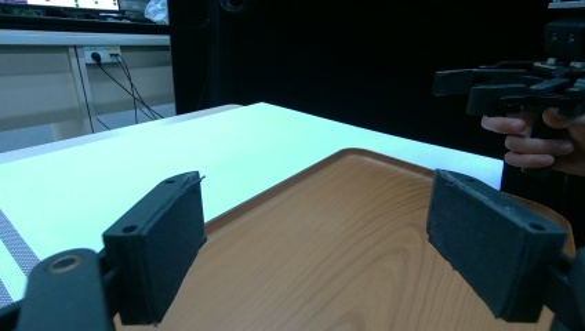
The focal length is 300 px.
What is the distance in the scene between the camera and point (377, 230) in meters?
0.290

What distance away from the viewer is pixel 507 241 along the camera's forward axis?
68 mm

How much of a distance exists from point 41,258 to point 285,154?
0.302 metres

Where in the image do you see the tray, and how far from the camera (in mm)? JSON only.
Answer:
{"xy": [331, 249], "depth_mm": 259}

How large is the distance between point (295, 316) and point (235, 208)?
0.405ft

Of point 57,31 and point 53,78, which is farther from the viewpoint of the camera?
point 53,78

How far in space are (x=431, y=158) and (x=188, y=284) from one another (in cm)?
42.6

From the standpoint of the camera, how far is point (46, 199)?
292 mm

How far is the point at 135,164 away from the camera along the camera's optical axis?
38.0 centimetres

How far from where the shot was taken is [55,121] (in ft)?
4.723

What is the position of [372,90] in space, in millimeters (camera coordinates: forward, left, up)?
(986, -271, 246)

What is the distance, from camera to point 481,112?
0.244 metres

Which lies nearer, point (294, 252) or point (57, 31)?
point (294, 252)

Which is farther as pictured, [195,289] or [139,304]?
[195,289]

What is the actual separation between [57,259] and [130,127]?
0.561 meters

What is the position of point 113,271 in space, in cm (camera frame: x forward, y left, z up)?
(6.3, 3.8, -2.3)

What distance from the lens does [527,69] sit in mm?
299

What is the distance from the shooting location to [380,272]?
9.34 inches
